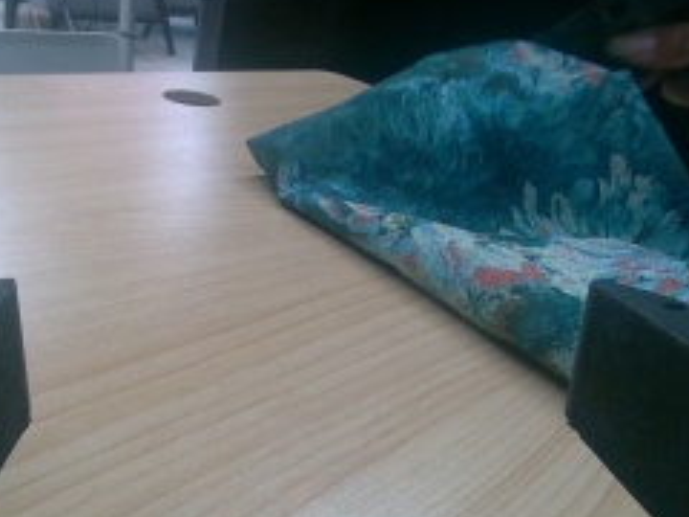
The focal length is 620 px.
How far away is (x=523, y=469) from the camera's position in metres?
0.20

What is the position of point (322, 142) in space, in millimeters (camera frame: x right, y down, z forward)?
(-13, -63, 344)

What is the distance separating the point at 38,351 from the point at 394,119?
21.8 cm

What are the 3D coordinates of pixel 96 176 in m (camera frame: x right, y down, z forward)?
(-0.135, -0.045, 0.323)

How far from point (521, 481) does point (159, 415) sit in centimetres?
10.8

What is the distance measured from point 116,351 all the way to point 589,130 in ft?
0.85

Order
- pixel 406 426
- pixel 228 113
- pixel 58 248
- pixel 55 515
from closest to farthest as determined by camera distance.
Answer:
pixel 55 515
pixel 406 426
pixel 58 248
pixel 228 113

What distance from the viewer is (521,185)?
34.1cm

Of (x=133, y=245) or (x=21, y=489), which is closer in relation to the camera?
(x=21, y=489)

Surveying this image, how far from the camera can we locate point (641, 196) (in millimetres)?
340

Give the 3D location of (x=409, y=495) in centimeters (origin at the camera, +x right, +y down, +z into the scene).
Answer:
(1.7, 6.6, 17.5)

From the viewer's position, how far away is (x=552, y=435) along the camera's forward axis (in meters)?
0.21

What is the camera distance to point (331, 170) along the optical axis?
1.126 feet

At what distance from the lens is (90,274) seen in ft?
0.78

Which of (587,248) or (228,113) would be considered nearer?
(587,248)

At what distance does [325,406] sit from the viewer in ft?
0.66

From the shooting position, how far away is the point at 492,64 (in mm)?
347

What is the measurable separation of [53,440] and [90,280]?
88mm

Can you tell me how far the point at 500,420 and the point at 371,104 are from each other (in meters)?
0.19

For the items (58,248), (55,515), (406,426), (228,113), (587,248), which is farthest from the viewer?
(228,113)

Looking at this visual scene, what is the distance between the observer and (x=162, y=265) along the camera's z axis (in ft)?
0.84

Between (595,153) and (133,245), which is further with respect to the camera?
(595,153)

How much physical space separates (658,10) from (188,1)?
2.35 meters
